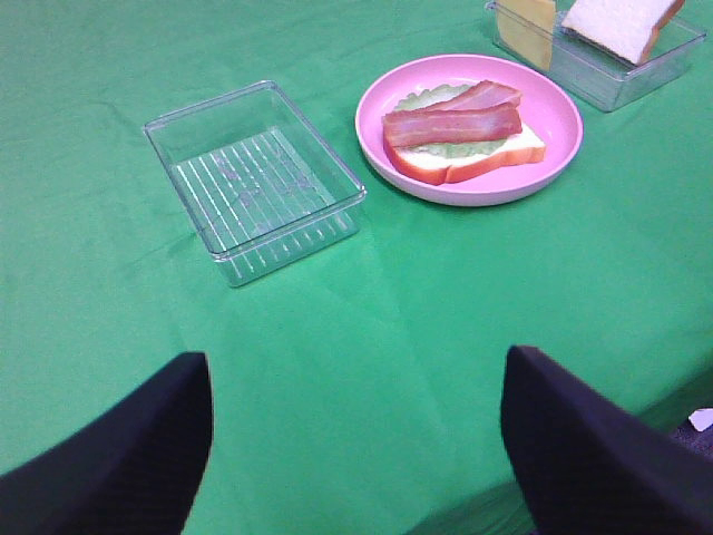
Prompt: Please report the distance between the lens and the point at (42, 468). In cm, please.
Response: 7.4 cm.

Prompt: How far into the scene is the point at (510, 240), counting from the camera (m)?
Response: 0.463 m.

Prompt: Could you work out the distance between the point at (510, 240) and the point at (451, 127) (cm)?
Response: 12.2 cm.

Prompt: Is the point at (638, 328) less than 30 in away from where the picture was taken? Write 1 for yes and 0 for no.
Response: 1

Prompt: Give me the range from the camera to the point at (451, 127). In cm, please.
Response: 51.0 cm.

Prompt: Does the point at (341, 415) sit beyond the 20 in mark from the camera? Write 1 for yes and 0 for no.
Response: 0

